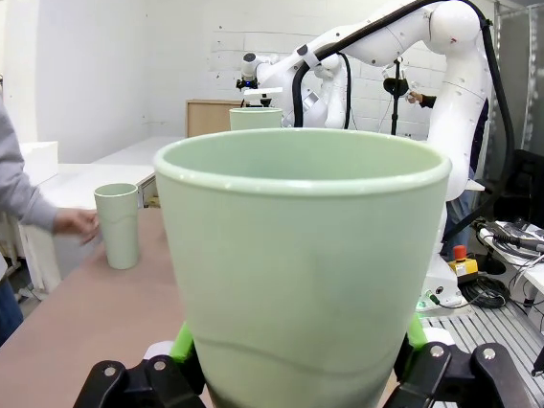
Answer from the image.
The z-distance from the camera to the spot at (348, 379) is nine centimetres.
The straight-line distance between the spot at (240, 400) and the spot at (328, 26) is three hundred sixty-four centimetres.
Comparing the spot at (115, 173) and the spot at (220, 65), the smaller distance from the camera belongs to the spot at (115, 173).
The spot at (450, 361) lies at roughly nine centimetres from the camera.
The z-distance from the camera to the spot at (466, 103) is sixty-four centimetres.
